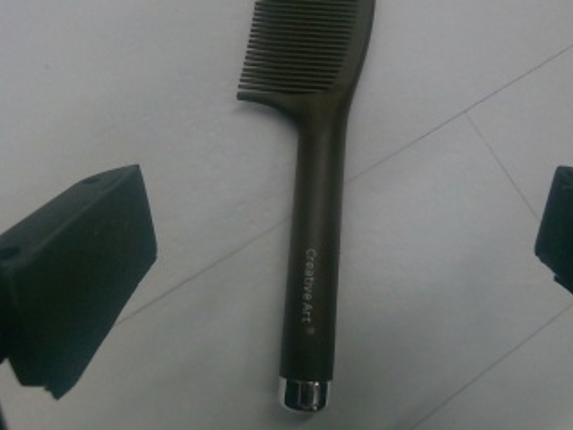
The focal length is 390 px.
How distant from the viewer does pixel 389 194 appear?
0.518ft

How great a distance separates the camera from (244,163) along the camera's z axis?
0.160 metres

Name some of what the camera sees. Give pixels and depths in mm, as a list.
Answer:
- comb (317,206): 140 mm

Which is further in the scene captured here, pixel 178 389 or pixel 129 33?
pixel 129 33

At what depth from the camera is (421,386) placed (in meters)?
0.146

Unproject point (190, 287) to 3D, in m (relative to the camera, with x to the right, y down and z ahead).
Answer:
(-0.036, 0.028, 0.152)

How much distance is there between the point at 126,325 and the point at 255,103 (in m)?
0.100

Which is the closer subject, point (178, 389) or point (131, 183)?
point (131, 183)

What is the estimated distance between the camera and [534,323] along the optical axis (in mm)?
150

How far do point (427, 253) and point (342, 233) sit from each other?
0.035m

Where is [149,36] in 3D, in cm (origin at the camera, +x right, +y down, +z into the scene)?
(-5.7, -7.5, 16.7)

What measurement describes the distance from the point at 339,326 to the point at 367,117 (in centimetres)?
8.7

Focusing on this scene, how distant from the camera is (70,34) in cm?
16.7

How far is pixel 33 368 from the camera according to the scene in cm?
6.1

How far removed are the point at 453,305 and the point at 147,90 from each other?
15.2cm

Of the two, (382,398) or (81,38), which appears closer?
(382,398)

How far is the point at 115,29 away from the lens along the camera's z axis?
0.168m

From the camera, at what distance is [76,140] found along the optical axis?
0.528ft
